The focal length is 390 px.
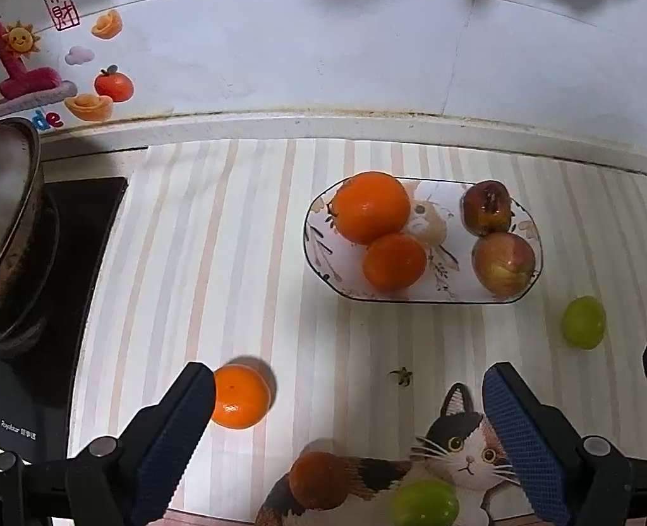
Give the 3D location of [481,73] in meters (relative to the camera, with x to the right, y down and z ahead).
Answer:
(0.191, -0.233, 0.405)

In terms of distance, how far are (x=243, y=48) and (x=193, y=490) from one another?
480 millimetres

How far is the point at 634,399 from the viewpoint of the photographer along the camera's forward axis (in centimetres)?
33.9

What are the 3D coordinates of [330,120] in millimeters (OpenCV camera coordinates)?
(8, -187, 486)

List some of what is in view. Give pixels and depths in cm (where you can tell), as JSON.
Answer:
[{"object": "loose orange", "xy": [241, 396], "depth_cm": 32.7}, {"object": "black cooktop", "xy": [23, 399]}, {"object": "patterned plate", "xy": [320, 265], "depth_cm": 40.5}]

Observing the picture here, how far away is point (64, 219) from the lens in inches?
18.33

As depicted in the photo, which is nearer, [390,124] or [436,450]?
[436,450]

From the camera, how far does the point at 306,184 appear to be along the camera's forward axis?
0.48 meters

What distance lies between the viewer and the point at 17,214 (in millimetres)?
293

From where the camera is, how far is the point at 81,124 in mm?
488

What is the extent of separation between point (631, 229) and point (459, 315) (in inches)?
13.18

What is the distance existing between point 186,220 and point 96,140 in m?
0.23

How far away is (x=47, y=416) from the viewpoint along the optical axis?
346mm

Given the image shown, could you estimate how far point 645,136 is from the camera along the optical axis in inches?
17.28

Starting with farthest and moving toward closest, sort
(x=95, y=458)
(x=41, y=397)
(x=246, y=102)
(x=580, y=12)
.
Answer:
1. (x=246, y=102)
2. (x=41, y=397)
3. (x=580, y=12)
4. (x=95, y=458)

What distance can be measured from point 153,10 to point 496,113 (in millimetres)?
452

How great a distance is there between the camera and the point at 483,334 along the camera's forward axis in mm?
390
